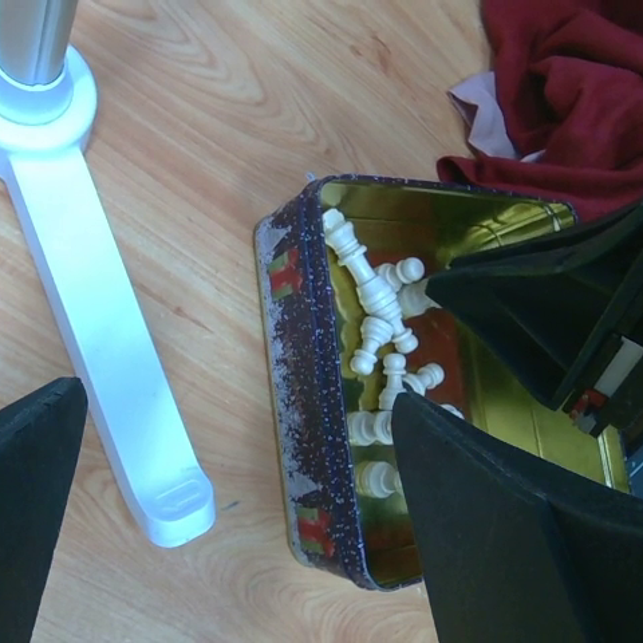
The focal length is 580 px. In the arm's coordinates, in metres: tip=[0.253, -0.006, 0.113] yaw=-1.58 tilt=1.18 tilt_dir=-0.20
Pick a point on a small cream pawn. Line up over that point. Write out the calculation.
Small cream pawn: pixel (377, 331)
Going straight down, the gripper lands at: (145, 425)
Error right in the picture ≈ 0.113 m
Error up in the picture ≈ 0.051 m
Picture right, in the arm's axes = (cos(yaw), sin(yaw)) = (cos(-1.58), sin(-1.58)) = (-0.009, -1.000)
Picture up, in the arm's axes = (-sin(yaw), cos(yaw)) = (1.000, -0.009)
Move = error right × picture right + error up × picture up = 0.113 × (-0.009, -1.000) + 0.051 × (1.000, -0.009) = (0.050, -0.113) m
New position = tip + move = (0.253, -0.006) + (0.050, -0.113) = (0.303, -0.119) m
Distance to move = √(0.050² + (-0.113)²) = 0.124 m
Lined up before moving (within 0.02 m)? 0.124 ≥ 0.02, so no
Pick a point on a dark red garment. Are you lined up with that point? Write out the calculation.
Dark red garment: pixel (624, 74)
Going straight down, the gripper lands at: (145, 425)
Error right in the picture ≈ 0.245 m
Error up in the picture ≈ 0.202 m
Picture right, in the arm's axes = (cos(yaw), sin(yaw)) = (cos(-1.58), sin(-1.58)) = (-0.009, -1.000)
Picture up, in the arm's axes = (-sin(yaw), cos(yaw)) = (1.000, -0.009)
Move = error right × picture right + error up × picture up = 0.245 × (-0.009, -1.000) + 0.202 × (1.000, -0.009) = (0.200, -0.247) m
New position = tip + move = (0.253, -0.006) + (0.200, -0.247) = (0.453, -0.253) m
Distance to move = √(0.200² + (-0.247)²) = 0.318 m
Lined up (within 0.02 m)? 0.318 ≥ 0.02, so no
